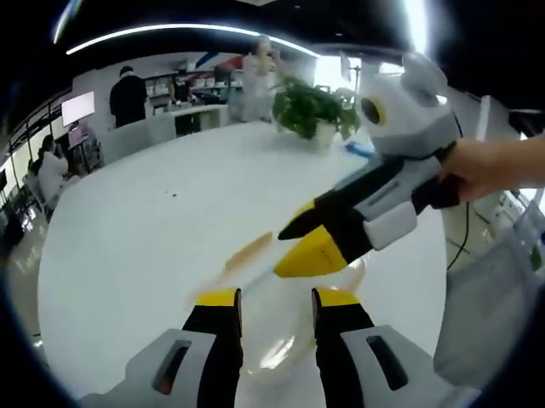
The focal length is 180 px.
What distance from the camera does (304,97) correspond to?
0.562 meters

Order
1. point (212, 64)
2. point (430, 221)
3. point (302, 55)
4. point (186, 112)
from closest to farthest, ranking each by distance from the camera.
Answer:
point (430, 221) < point (186, 112) < point (212, 64) < point (302, 55)

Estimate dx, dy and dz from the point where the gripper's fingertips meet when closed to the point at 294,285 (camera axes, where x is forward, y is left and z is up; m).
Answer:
(0.111, -0.026, -0.062)

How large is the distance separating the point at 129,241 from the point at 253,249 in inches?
10.19

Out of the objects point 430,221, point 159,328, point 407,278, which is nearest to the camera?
point 159,328

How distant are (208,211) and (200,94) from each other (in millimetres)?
4628

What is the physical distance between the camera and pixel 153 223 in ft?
1.041

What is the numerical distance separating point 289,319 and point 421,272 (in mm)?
252

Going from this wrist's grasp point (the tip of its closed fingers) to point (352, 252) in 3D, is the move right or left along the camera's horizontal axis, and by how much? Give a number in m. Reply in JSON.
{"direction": "right", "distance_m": 0.048}

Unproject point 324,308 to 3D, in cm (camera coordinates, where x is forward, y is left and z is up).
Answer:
(8.3, -2.5, -5.5)

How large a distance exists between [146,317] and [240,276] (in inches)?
6.31

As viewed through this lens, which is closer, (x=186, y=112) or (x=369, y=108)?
(x=369, y=108)

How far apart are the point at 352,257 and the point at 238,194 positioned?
0.353 m

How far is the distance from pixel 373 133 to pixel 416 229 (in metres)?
0.336

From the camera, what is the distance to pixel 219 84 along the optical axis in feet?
12.057

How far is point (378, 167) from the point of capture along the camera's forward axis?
0.139m

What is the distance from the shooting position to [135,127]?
63.9cm

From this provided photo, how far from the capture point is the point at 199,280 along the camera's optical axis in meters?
0.230

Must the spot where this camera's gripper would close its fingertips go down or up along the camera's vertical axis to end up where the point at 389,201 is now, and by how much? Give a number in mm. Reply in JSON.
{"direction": "up", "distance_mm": 53}

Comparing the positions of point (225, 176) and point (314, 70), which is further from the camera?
point (314, 70)

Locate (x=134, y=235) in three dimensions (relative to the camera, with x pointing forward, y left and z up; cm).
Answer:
(28.5, 29.6, -6.3)

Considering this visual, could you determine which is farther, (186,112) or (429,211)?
(186,112)

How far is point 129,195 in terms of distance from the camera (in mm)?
404

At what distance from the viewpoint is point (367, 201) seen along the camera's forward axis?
0.103m

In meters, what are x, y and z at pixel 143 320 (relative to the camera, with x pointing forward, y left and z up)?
(0.157, 0.185, -0.159)

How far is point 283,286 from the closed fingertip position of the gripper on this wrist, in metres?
0.126

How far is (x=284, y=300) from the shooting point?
0.215 meters
